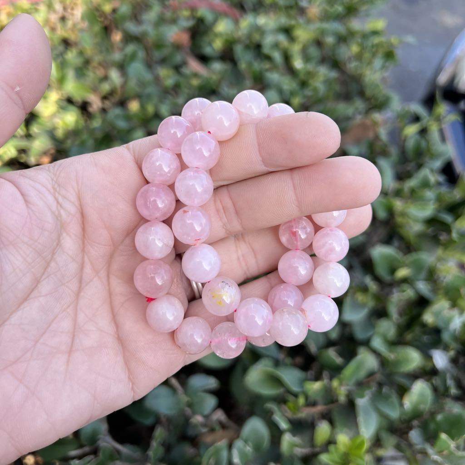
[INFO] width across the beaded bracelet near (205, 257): 7.4 centimeters
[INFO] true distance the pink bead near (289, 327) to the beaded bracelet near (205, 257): 3.1 centimeters
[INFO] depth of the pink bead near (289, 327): 19.2 centimeters
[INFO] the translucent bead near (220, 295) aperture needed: 1.1 centimeters
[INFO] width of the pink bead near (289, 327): 1.1 centimeters
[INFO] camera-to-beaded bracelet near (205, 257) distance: 19.5 centimeters
